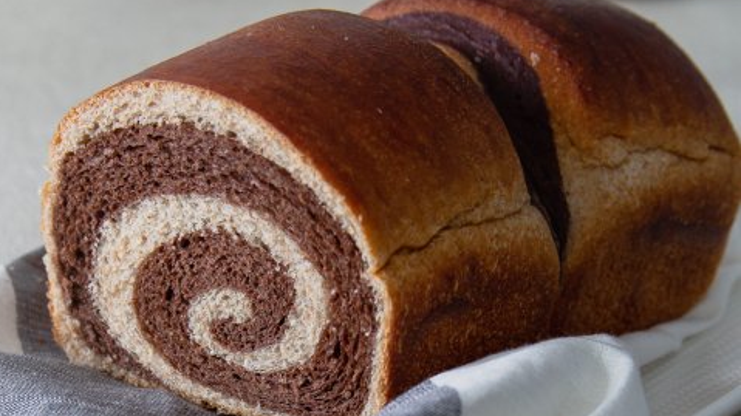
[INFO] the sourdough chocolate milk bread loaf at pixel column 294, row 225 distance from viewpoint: 25 in
